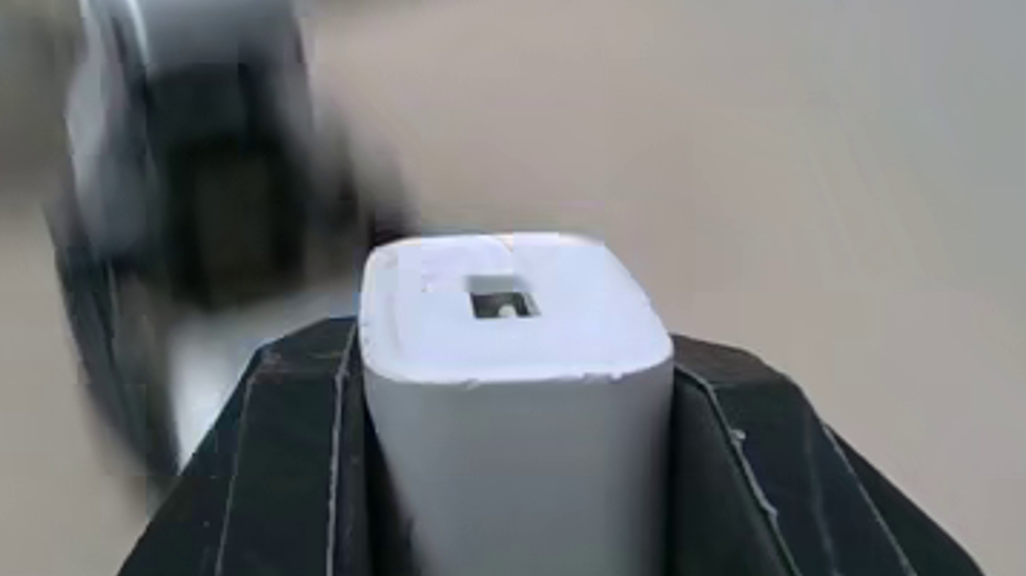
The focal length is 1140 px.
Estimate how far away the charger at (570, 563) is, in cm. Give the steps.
True size ~ 1.8 cm
Edge pixels: (411, 563), (663, 563)
Apparent size = 663 - 411 = 252 px
Depth = focal length * true size / apparent size = 1140 * 1.8 / 252 = 8.1 cm
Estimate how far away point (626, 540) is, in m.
0.077
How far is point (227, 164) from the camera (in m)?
0.258
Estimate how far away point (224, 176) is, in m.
0.259
